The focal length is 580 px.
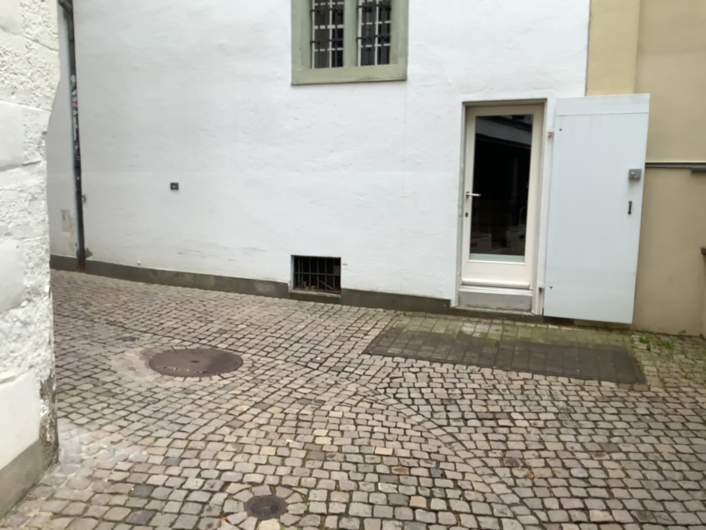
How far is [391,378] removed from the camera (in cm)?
451

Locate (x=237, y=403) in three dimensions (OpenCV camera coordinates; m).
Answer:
(-0.73, 0.91, 3.86)

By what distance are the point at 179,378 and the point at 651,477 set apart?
3.06 m

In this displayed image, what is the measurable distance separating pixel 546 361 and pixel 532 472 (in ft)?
6.53

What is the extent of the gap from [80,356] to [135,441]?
1.62m

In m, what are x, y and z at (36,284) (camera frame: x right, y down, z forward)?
(-1.46, 0.09, 2.74)

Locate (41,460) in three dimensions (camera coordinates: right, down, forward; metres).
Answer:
(-1.48, 0.94, 2.81)

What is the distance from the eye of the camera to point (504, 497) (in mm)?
2834

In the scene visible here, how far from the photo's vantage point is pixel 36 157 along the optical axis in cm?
268

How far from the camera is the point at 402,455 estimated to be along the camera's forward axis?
3234 millimetres

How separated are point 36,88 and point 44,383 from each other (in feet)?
4.60

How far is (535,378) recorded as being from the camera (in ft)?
14.7

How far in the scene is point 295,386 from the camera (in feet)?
13.9

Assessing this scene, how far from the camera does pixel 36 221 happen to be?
8.93 ft

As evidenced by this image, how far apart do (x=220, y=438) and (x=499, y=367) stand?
245 cm

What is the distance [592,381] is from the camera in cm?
441

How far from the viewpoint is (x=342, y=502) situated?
2732 mm
